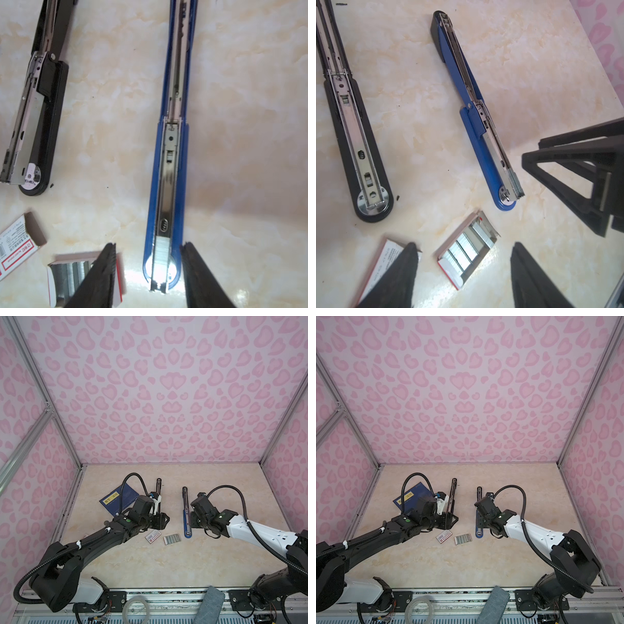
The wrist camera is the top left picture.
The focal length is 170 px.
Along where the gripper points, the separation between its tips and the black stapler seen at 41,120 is 13.3 cm.
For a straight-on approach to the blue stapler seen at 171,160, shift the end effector 2.3 cm to the right and 1.3 cm up.
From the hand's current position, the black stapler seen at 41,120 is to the left.
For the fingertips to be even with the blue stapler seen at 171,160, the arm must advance 7.5 cm.
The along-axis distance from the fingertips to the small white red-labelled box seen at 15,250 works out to 6.3 cm.
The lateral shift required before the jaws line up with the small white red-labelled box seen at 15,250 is 14.3 cm to the left.
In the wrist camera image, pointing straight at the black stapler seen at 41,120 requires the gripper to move up.
